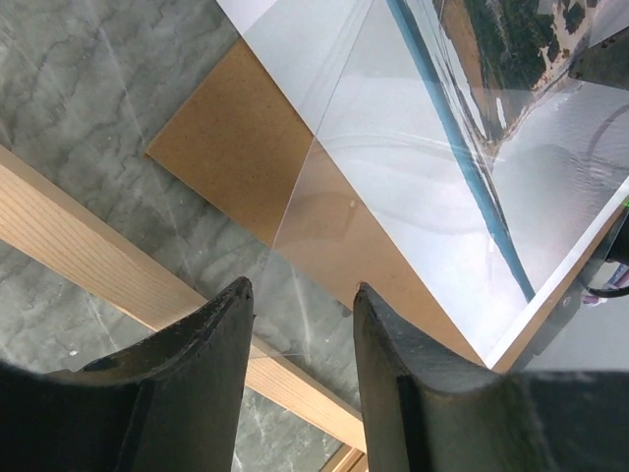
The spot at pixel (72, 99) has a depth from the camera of 12.2 centimetres.
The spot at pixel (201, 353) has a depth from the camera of 8.5 centimetres.
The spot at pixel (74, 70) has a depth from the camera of 12.0 centimetres.
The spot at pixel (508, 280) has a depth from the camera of 28.3 centimetres.
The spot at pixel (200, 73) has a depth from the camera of 13.8 centimetres.
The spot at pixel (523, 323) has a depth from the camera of 31.6 centimetres.
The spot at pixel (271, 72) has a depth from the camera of 14.7 centimetres.
